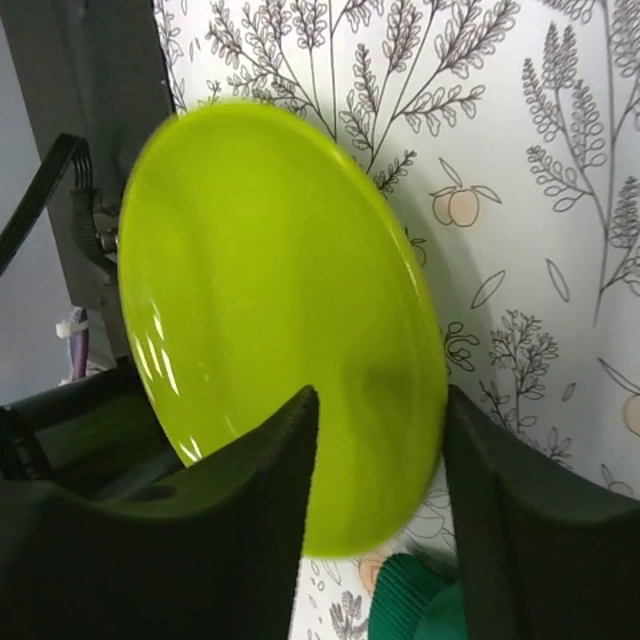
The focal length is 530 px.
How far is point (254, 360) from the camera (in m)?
0.192
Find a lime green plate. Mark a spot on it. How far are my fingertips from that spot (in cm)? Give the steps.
Where the fingertips would meet: at (379, 393), depth ~ 14.9 cm
Lime green plate: at (272, 280), depth ~ 17.3 cm
Ahead = object depth - fingertip depth = 17.3 - 14.9 = 2.4 cm
Right of the fingertips ~ -3.6 cm
Down from the fingertips ~ -3.4 cm
Distance = sqrt(ahead**2 + right**2 + down**2) = sqrt(2.4**2 + (-3.6)**2 + (-3.4)**2) = 5.5 cm
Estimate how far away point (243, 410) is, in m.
0.205
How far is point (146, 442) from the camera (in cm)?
21.7
